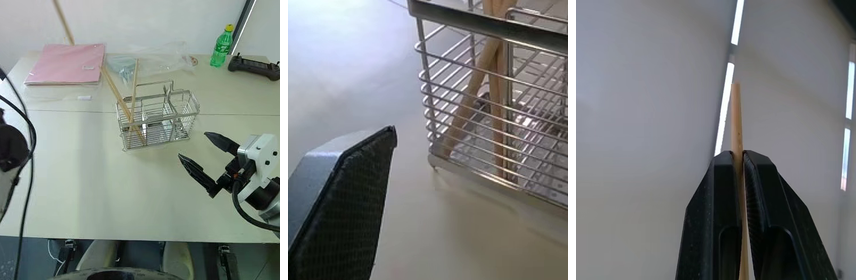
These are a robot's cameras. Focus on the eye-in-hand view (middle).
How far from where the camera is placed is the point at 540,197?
11.56 inches

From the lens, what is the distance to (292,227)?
65 millimetres

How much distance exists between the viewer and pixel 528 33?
200mm

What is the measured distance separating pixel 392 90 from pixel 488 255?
20.3 cm

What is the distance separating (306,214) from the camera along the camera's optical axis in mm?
67

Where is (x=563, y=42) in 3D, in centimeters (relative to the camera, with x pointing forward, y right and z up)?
(19.3, 6.0, 4.3)

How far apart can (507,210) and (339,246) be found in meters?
0.243

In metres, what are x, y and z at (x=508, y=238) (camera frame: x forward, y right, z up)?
(0.286, 0.051, -0.063)

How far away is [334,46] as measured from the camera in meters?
0.510

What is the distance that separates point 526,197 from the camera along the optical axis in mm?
300

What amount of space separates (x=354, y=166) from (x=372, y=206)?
0.039 feet

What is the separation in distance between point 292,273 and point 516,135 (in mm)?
241

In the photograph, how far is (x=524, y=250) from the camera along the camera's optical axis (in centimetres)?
27.6

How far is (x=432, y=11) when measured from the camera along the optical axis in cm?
22.5

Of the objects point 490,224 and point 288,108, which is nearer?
point 490,224

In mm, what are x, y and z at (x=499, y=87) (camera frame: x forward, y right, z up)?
(292, 47, 35)

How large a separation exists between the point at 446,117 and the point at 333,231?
25.7cm

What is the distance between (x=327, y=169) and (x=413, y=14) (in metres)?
0.171

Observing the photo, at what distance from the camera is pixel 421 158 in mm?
353
